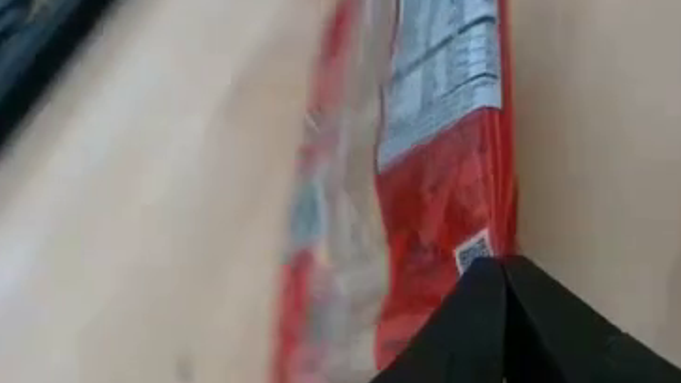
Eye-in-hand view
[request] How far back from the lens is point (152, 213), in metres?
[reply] about 0.25 metres
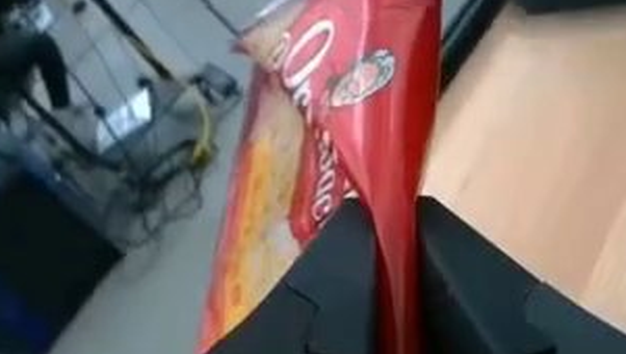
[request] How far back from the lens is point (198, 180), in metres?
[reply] about 2.53 metres
